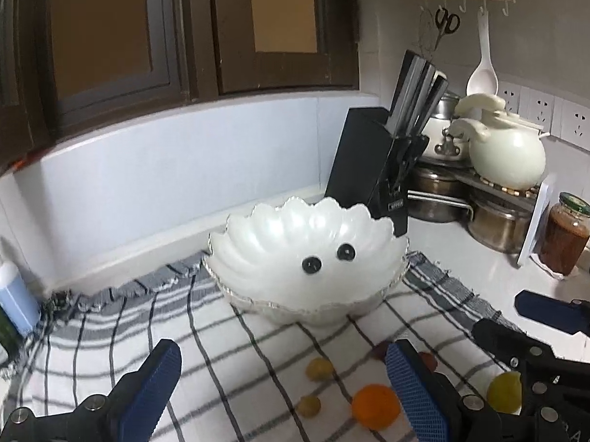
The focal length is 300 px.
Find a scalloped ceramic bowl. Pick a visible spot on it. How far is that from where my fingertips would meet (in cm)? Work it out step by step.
Where the fingertips would meet: at (283, 340), depth ≈ 13.1 cm
Scalloped ceramic bowl: at (256, 260), depth ≈ 48.0 cm
Forward = object depth − fingertip depth = 48.0 − 13.1 = 34.9 cm
Right of the fingertips ≈ -4.4 cm
Down from the fingertips ≈ -3.9 cm
Total distance = √(forward² + right² + down²) = √(34.9² + (-4.4)² + (-3.9)²) = 35.4 cm
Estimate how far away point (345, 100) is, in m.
0.555
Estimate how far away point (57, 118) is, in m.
0.387
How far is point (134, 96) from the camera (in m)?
0.459
